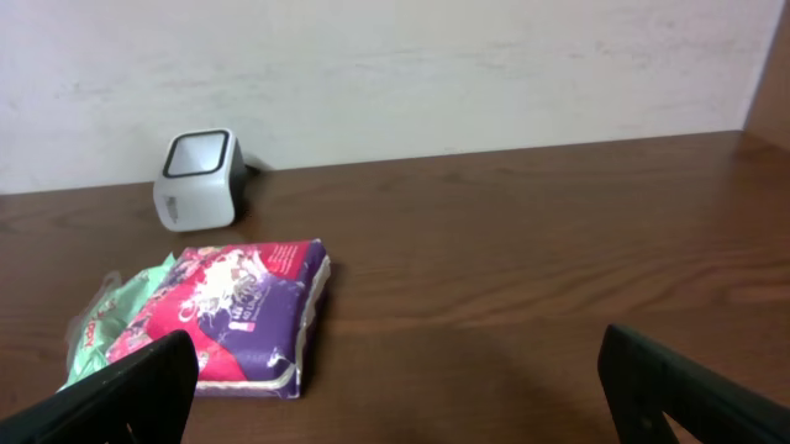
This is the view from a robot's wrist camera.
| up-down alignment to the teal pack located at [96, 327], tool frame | 11 cm down |
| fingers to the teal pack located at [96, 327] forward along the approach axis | 14 cm |
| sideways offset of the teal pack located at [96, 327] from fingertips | 20 cm left |
